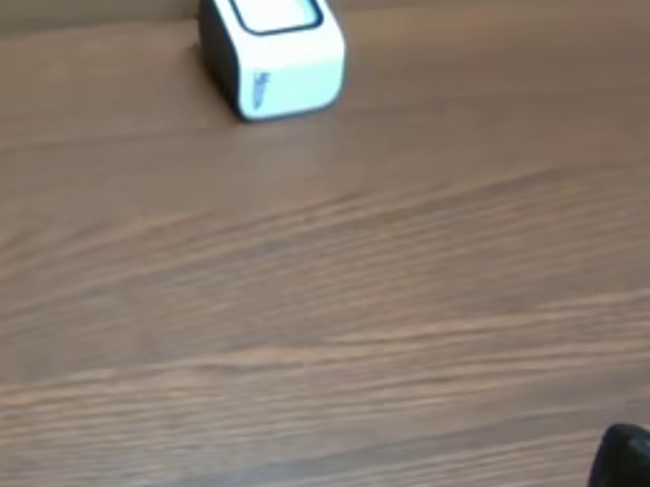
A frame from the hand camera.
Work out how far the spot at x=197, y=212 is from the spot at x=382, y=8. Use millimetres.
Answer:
350
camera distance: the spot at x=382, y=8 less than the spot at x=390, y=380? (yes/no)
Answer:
no
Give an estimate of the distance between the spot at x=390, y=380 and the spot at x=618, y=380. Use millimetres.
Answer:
135
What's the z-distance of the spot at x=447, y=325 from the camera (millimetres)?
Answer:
529
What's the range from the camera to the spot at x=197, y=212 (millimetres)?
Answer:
556
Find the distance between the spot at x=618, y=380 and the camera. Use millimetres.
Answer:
525
